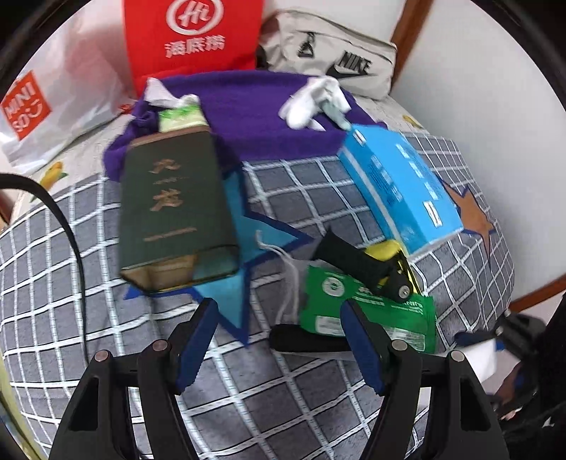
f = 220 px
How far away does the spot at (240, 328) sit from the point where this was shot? 152 mm
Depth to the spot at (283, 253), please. 183 mm
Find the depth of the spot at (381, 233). 218 mm
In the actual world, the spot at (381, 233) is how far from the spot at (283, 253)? 115 mm
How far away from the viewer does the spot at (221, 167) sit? 210 mm
